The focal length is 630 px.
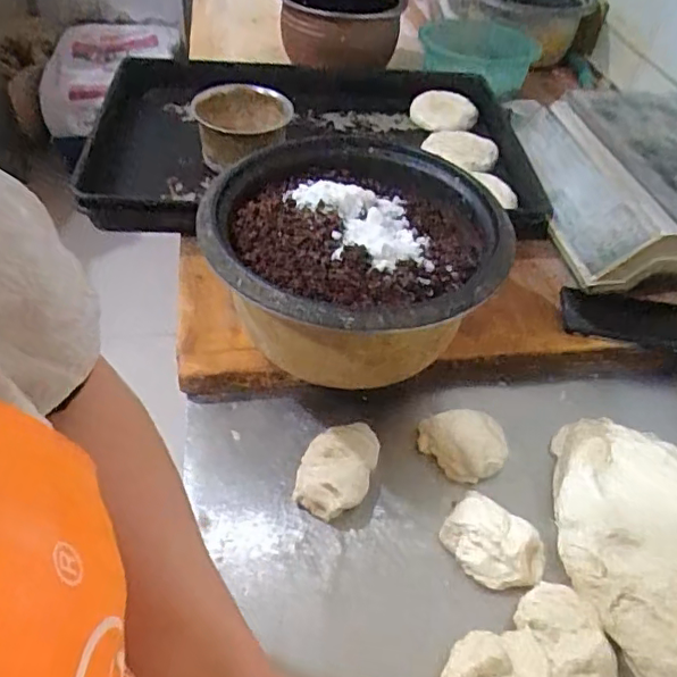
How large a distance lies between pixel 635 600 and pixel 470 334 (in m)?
0.327

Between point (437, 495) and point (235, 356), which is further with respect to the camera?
point (235, 356)

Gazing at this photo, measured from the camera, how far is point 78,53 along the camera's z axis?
8.165ft

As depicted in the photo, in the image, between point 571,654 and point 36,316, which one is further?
point 571,654

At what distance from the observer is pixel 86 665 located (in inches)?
8.73

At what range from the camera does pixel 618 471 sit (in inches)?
23.77

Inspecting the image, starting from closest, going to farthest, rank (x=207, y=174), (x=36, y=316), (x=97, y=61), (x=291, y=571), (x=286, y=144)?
(x=36, y=316)
(x=291, y=571)
(x=286, y=144)
(x=207, y=174)
(x=97, y=61)

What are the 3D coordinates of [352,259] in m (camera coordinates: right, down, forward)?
(0.013, -0.072, 0.576)

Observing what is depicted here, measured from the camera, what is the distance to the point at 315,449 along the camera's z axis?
61.2 cm

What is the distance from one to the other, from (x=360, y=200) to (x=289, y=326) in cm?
19.3

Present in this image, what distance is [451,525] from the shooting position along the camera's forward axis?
566 mm

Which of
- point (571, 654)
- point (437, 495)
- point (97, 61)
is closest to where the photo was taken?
point (571, 654)

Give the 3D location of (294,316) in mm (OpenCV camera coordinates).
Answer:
(-36, -18, 521)

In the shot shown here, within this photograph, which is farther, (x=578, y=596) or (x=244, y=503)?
(x=244, y=503)

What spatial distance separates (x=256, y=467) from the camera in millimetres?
611

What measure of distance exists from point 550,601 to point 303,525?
21.7cm

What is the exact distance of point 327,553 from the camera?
55.0 centimetres

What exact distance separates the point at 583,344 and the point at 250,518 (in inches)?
16.70

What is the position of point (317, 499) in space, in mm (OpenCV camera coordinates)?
(-19, 146, 575)

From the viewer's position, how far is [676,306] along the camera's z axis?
78.2cm

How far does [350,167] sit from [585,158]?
1.191ft

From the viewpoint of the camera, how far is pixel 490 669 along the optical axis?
1.551 feet

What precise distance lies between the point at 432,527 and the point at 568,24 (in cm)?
117.5
